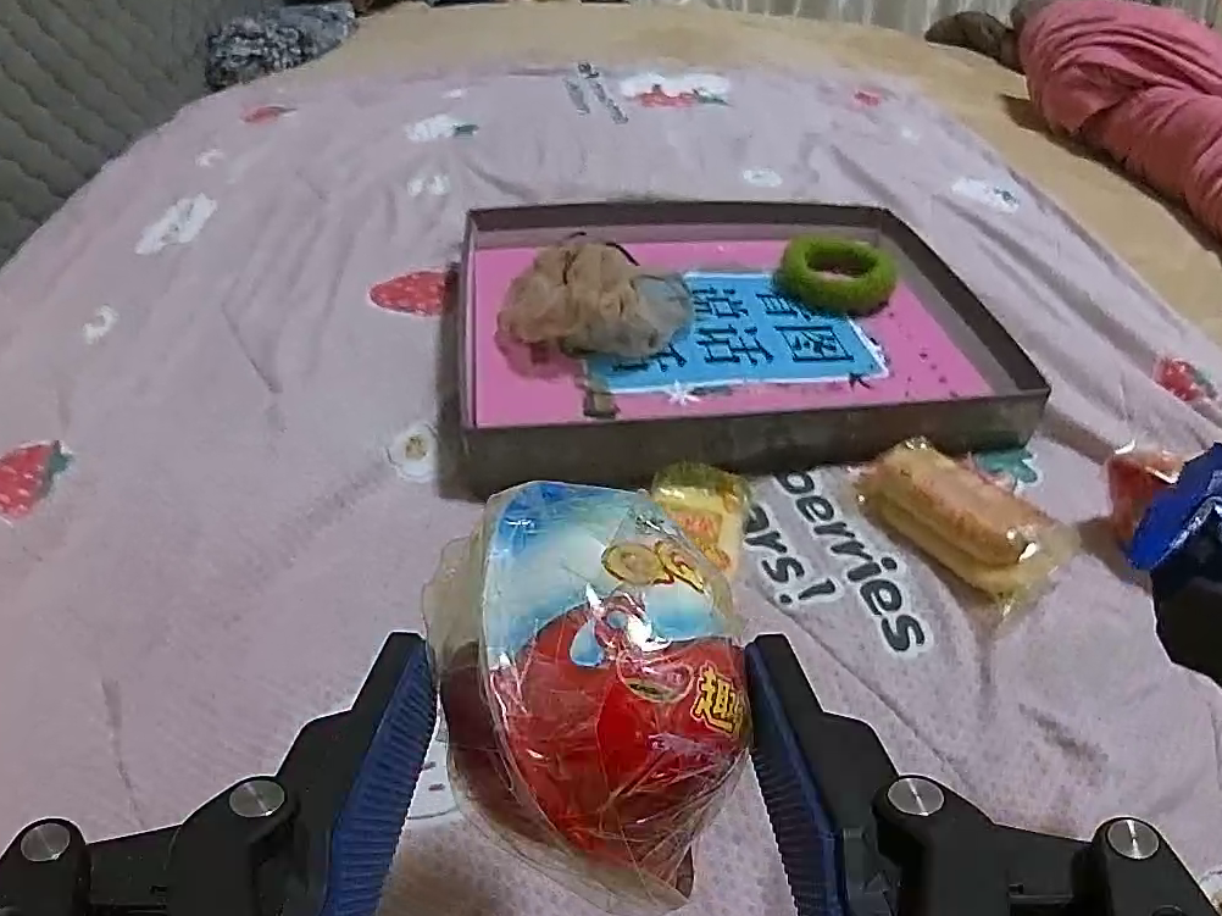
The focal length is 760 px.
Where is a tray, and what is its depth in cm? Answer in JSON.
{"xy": [766, 438], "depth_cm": 33.4}
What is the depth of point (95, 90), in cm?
70.8
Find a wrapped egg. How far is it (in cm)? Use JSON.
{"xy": [595, 695], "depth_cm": 9.4}
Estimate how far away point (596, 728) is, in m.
0.09
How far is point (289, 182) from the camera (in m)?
0.57
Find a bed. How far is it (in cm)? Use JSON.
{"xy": [120, 598], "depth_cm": 25.8}
